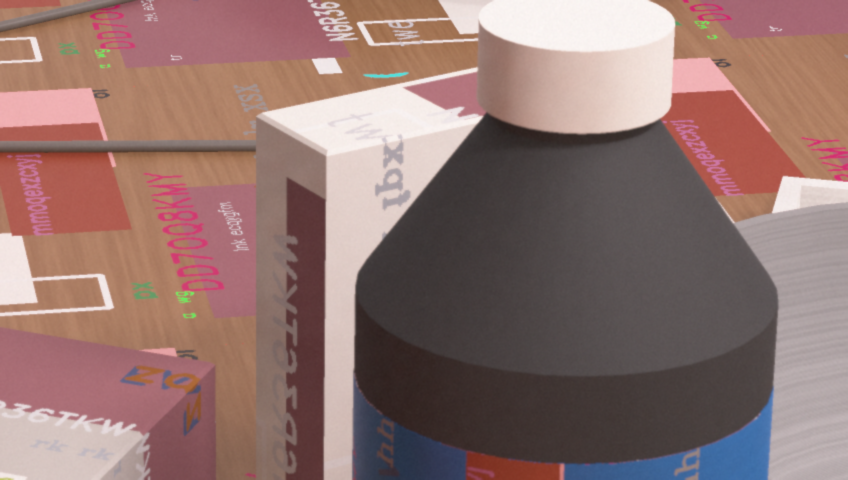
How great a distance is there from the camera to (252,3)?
0.982 m

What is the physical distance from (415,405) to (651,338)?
0.038 m

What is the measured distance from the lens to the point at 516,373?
1.643 feet

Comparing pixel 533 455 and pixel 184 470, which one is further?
pixel 184 470

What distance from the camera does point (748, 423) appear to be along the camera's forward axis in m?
0.519

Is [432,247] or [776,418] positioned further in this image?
[776,418]

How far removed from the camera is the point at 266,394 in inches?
26.26

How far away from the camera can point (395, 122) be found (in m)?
0.644

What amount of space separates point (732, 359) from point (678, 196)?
0.086 ft

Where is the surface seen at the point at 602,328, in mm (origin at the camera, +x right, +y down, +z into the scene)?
(27, 13, 502)

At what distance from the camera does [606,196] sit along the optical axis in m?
0.506

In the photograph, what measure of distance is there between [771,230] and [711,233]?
6.33 inches

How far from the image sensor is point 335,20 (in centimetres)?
96.9

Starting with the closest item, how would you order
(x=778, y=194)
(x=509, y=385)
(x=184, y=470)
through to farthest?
(x=509, y=385) → (x=184, y=470) → (x=778, y=194)

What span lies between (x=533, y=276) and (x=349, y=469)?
0.162 m

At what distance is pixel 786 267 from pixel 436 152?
8.2cm

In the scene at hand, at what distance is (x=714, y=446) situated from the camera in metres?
0.513

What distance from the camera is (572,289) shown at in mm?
503

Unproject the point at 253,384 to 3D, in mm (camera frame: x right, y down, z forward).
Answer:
(-37, 32, 737)

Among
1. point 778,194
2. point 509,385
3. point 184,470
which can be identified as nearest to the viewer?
point 509,385

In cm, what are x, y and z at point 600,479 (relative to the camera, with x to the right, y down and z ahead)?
(2.7, 3.6, 50.6)
